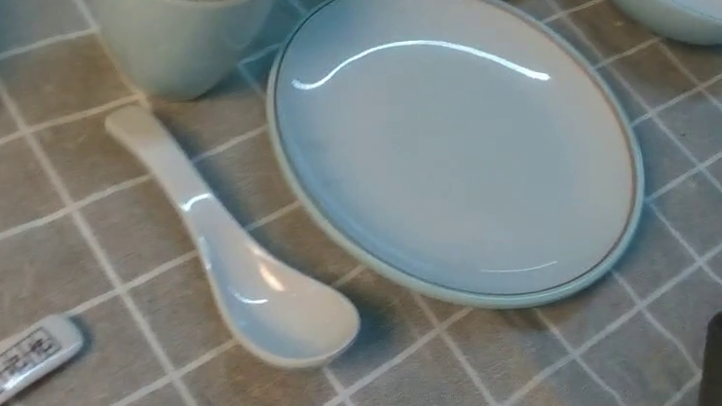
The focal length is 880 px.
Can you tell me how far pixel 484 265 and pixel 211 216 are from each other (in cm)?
11.6

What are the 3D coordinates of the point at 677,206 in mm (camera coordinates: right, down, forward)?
(161, 2, 438)

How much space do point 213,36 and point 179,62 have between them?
2.2 cm

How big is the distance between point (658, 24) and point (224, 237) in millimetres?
286

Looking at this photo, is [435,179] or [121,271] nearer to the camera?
[121,271]

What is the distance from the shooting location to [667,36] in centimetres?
49.8

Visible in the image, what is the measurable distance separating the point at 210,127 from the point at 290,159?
0.04 meters

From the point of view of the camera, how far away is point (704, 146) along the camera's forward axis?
46.8cm

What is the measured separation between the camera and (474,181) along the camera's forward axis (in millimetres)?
405

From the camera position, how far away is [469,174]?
407 millimetres

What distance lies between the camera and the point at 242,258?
349mm

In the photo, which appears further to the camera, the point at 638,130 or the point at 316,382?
the point at 638,130

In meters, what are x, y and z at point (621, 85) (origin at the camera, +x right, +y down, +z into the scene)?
(0.145, -0.066, 0.478)

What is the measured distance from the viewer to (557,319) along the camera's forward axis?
382 mm

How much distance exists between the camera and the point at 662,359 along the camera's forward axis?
38.5 centimetres

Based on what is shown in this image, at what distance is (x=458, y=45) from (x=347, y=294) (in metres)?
0.15

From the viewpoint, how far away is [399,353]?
1.161ft

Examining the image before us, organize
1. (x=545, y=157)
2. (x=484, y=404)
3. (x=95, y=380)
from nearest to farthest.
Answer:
(x=95, y=380), (x=484, y=404), (x=545, y=157)

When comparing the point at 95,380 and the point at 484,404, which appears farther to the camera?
the point at 484,404

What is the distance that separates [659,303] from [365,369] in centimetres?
14.7

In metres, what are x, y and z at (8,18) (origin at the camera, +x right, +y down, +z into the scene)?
(-0.152, -0.080, 0.393)

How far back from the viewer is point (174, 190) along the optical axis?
357 millimetres

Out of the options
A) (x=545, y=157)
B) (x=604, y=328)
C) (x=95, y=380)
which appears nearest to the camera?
(x=95, y=380)
